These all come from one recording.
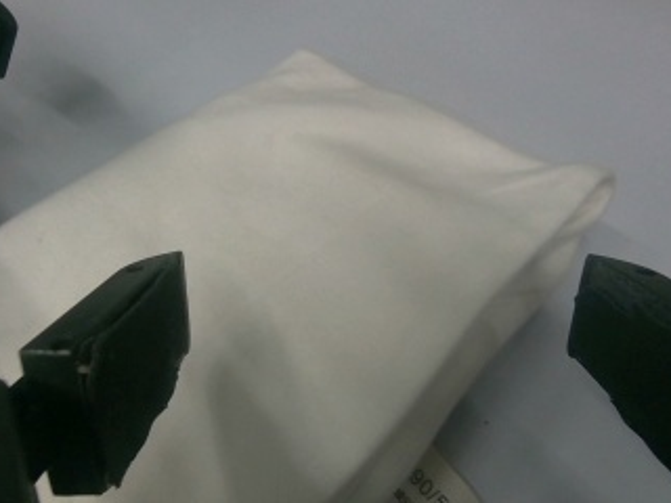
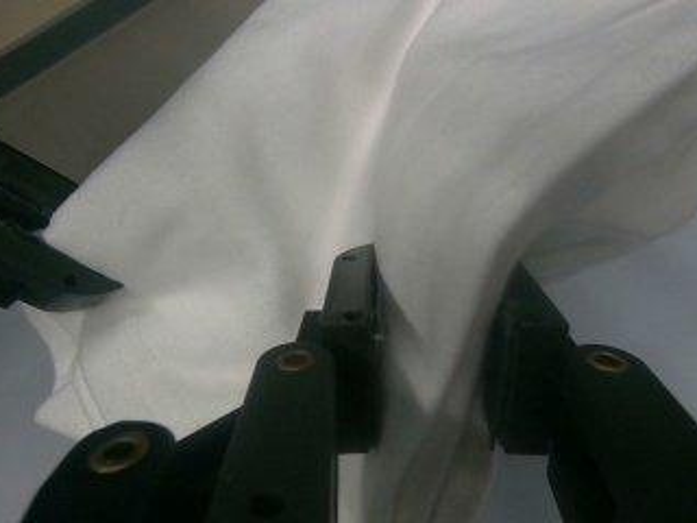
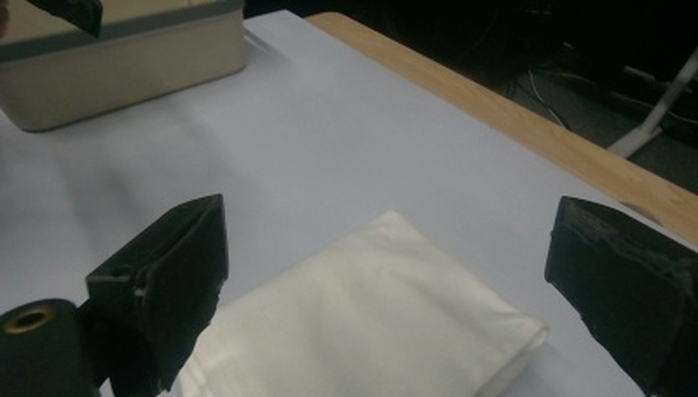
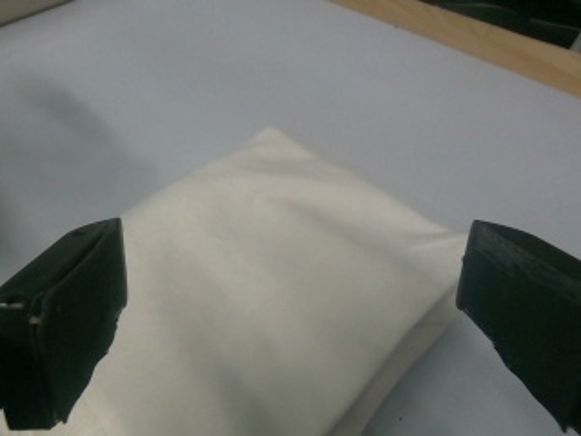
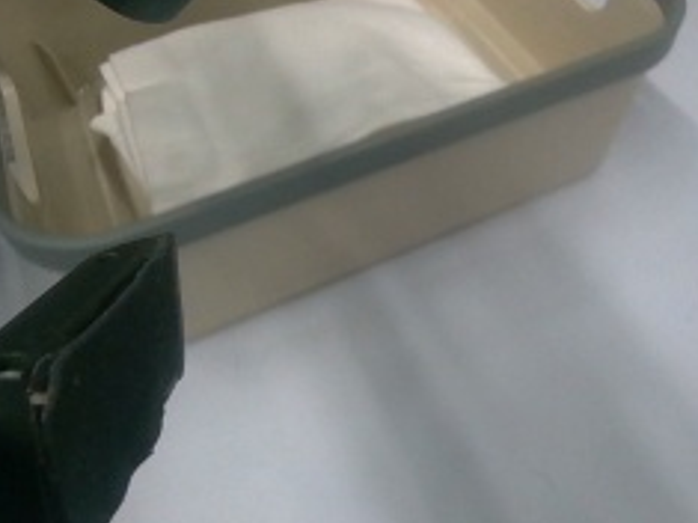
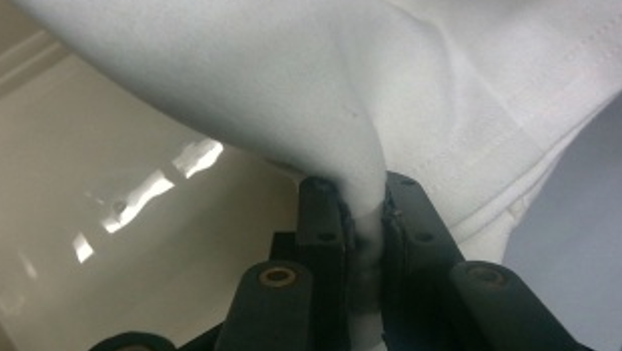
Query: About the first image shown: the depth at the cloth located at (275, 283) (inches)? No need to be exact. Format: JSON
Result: {"result_in": 4}
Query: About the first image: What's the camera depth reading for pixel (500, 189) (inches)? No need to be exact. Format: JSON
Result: {"result_in": 5}
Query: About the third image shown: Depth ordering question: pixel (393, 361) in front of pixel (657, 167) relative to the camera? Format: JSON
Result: {"result": true}
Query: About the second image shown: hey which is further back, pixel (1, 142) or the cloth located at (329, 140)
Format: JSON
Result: {"result": "pixel (1, 142)"}
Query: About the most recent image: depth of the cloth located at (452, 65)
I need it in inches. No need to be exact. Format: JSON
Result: {"result_in": 4}
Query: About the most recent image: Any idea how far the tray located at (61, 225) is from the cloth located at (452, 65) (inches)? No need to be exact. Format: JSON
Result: {"result_in": 9}
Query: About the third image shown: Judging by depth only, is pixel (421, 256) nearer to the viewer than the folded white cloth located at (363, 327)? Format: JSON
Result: {"result": false}
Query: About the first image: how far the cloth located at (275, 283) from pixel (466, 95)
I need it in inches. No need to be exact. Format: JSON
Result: {"result_in": 5}
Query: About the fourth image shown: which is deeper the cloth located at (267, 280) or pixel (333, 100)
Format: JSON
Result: {"result": "pixel (333, 100)"}
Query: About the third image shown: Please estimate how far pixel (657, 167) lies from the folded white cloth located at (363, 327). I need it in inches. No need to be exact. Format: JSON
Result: {"result_in": 64}
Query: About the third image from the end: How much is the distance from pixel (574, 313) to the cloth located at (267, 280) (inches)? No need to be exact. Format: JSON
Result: {"result_in": 4}
